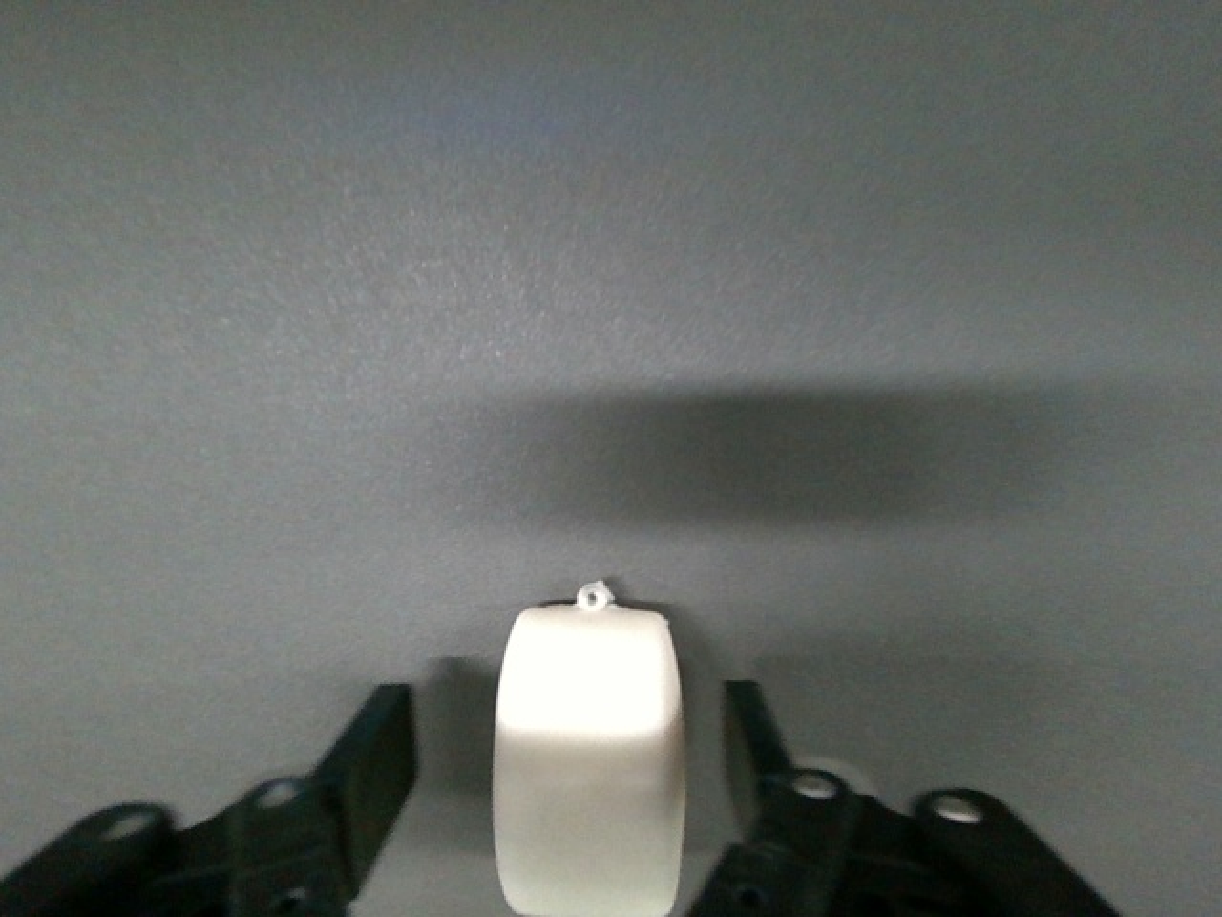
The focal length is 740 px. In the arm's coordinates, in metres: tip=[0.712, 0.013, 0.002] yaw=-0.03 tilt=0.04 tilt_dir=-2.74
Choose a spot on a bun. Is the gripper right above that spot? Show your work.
Bun: at (590, 746)
Going straight down, the gripper lands at: (570, 746)
Gap right in the picture ≈ 0.008 m
Gap up in the picture ≈ 0.015 m
Picture right, in the arm's axes = (cos(yaw), sin(yaw)) = (cos(-0.03), sin(-0.03)) = (1.000, -0.030)
Picture up, in the arm's axes = (-sin(yaw), cos(yaw)) = (0.030, 1.000)
Move = gap right · picture right + gap up · picture up = 0.008 · (1.000, -0.030) + 0.015 · (0.030, 1.000) = (0.008, 0.015) m
New position = tip + move = (0.712, 0.013) + (0.008, 0.015) = (0.720, 0.028) m
Distance to move = √(0.008² + 0.015²) = 0.017 m
Lined up (within 0.02 m)? 0.017 < 0.02, so yes
